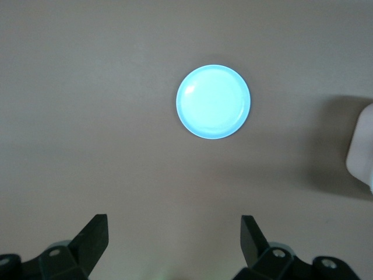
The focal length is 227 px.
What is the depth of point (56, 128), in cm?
64.1
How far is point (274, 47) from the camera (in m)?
0.554
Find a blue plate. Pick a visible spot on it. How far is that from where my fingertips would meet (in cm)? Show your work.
Where the fingertips would meet: pixel (174, 227), depth ≈ 16.4 cm
Blue plate: pixel (213, 102), depth ≈ 58.3 cm
Forward = object depth - fingertip depth = 58.3 - 16.4 = 41.9 cm
Right of the fingertips ≈ 7.5 cm
Down from the fingertips ≈ -16.6 cm
Straight-line distance = √(forward² + right² + down²) = √(41.9² + 7.5² + (-16.6)²) = 45.7 cm
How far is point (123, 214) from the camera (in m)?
0.668
